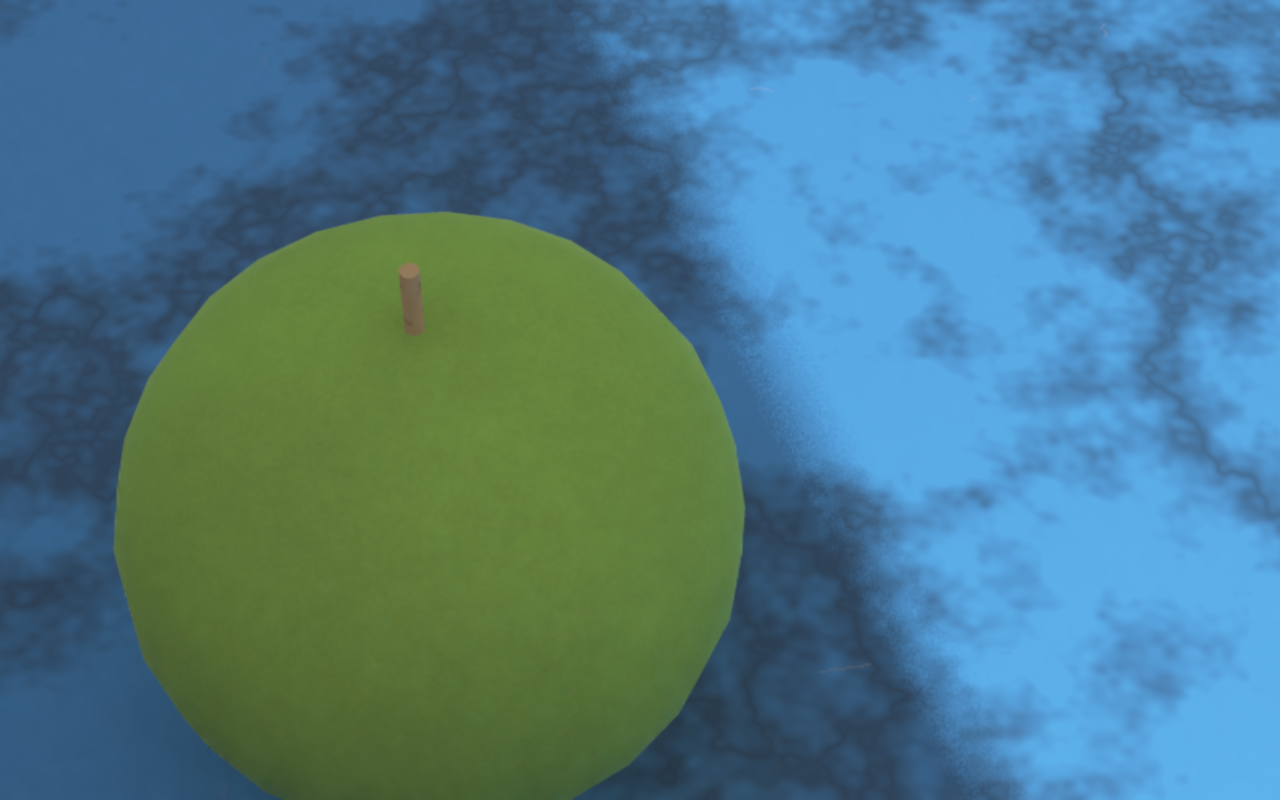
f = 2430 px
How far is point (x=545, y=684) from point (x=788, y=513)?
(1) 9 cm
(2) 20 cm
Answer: 1
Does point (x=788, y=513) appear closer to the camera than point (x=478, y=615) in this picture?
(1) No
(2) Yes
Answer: 1
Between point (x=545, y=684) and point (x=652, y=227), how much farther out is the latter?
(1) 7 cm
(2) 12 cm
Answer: 2
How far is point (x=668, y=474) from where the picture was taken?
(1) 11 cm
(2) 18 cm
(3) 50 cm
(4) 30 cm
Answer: 4
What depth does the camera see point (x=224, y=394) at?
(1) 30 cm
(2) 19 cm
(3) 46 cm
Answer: 1
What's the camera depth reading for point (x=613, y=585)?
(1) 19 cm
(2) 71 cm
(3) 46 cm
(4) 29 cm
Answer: 4
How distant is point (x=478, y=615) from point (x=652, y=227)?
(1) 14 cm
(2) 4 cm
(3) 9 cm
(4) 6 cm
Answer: 1
